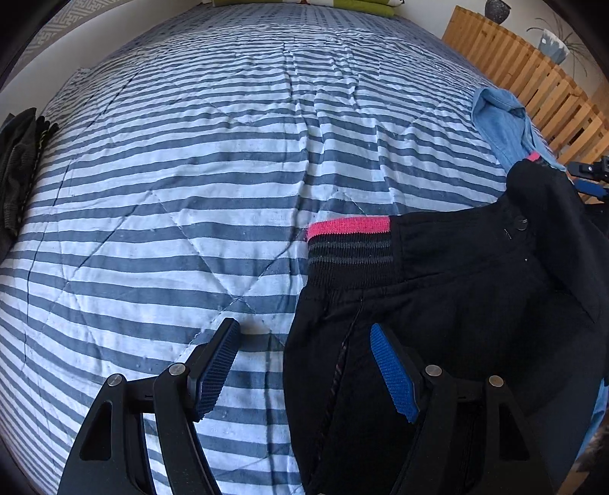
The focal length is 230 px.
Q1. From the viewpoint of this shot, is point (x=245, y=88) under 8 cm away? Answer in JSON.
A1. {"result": false}

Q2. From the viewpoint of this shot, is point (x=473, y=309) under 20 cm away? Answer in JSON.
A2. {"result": true}

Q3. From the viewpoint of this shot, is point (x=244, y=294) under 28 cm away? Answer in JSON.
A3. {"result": true}

